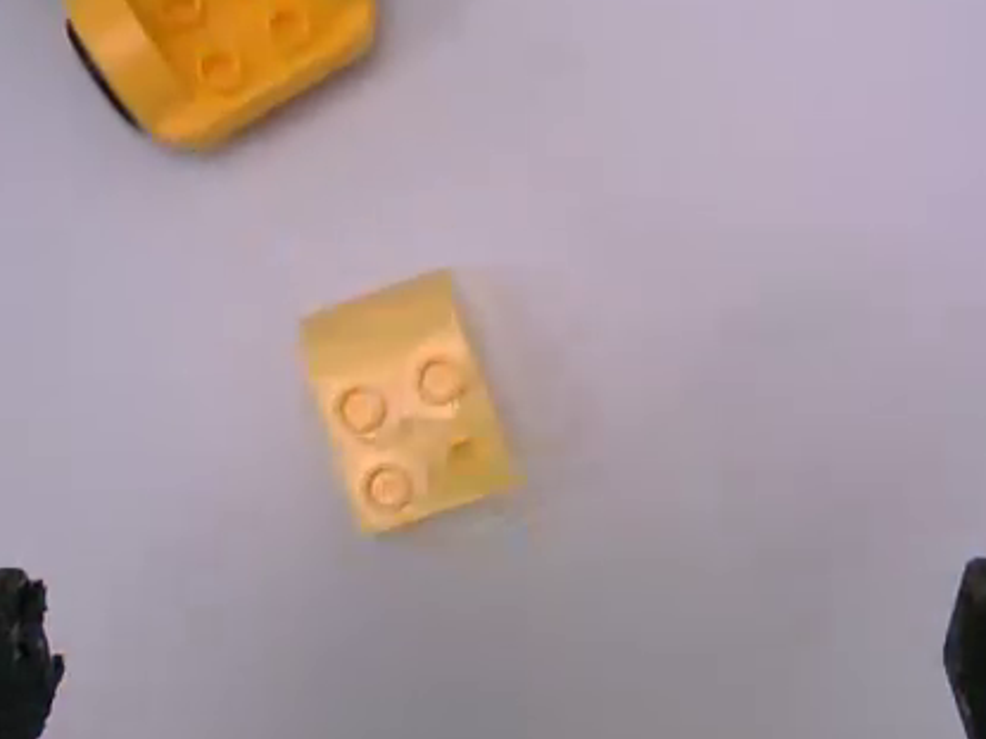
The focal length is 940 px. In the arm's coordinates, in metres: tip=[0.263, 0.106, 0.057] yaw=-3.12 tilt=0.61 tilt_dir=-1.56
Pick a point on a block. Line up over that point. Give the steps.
Block: at (412, 402)
Where the gripper would land: (496, 521)
Offset right in the picture ~ -0.015 m
Offset up in the picture ~ 0.023 m
Picture right, in the arm's axes = (cos(yaw), sin(yaw)) = (cos(-3.12), sin(-3.12)) = (-1.000, -0.022)
Picture up, in the arm's axes = (-sin(yaw), cos(yaw)) = (0.022, -1.000)
Move = offset right * picture right + offset up * picture up = -0.015 * (-1.000, -0.022) + 0.023 * (0.022, -1.000) = (0.016, -0.023) m
Goal = tip + move = (0.263, 0.106) + (0.016, -0.023) = (0.279, 0.083) m
Distance to move = sqrt(0.016**2 + (-0.023)**2) = 0.028 m
Lined up before the move (within 0.02 m)? 0.028 >= 0.02, so no
